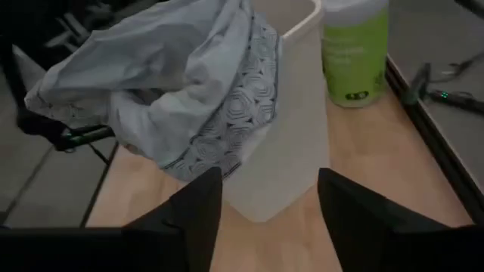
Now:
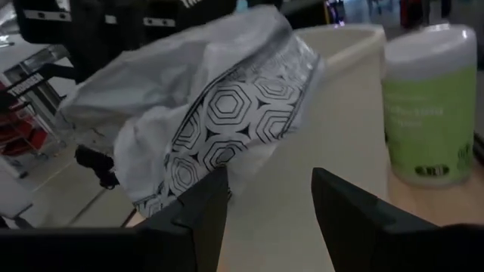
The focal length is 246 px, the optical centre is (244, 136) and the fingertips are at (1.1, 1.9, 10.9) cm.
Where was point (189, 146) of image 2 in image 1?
[213, 133]
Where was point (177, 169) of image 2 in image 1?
[202, 145]
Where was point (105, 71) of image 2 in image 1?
[80, 52]
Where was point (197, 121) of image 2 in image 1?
[219, 118]
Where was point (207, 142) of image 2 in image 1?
[228, 130]
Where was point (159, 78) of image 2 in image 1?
[137, 55]
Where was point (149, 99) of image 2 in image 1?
[129, 73]
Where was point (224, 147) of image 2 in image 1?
[238, 131]
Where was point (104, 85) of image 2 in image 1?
[81, 65]
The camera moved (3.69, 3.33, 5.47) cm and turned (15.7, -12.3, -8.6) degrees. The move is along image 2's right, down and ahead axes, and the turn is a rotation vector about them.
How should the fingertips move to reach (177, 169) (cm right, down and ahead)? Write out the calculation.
Same point in image 1: (202, 145)
Lens distortion: small
Without the rotation = (202, 145) rotated by (-15.7, 12.3, 8.6) degrees = (249, 212)
Shift in x = 249 - 177 = 72 px
Pixels from centre = 249 - 244 = 5 px
Depth = (focal length × move right - pixels from centre × move ahead) / shift = (246 × 3.69 - 5 × 5.47) / 72 = (907.74 - 27.35) / 72 = 880.39 / 72 = 12.2 cm
Right of the camera = (x - centre x) × depth / focal length = (177 - 244) × 12.2 / 246 = -3.3 cm
Down from the camera = (y - centre y) × depth / focal length = (169 - 136) × 12.2 / 246 = 1.6 cm
From the fingertips = (right, down, depth) - fingertips = (-3.3, 1.6, 12.2) - (1.1, 1.9, 10.9) = (-4.4, -0.3, 1.3) cm
If I closed now, would that point be between the fingertips? maybe
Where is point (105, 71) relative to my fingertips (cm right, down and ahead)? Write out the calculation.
Same point in image 1: (80, 52)
Lens distortion: small
Without the rotation = (80, 52) rotated by (-15.7, 12.3, 8.6) degrees = (162, 111)
Shift in x = 162 - 105 = 57 px
Pixels from centre = 162 - 244 = -82 px
Depth = (focal length × move right - pixels from centre × move ahead) / shift = (246 × 3.69 - (-82) × 5.47) / 57 = (907.74 - (-448.54)) / 57 = 1356.28 / 57 = 23.8 cm
Right of the camera = (x - centre x) × depth / focal length = (105 - 244) × 23.8 / 246 = -13.4 cm
Down from the camera = (y - centre y) × depth / focal length = (71 - 136) × 23.8 / 246 = -6.3 cm
From the fingertips = (right, down, depth) - fingertips = (-13.4, -6.3, 23.8) - (1.1, 1.9, 10.9) = (-14.5, -8.2, 12.9) cm
If I closed now, would that point be between the fingertips? no
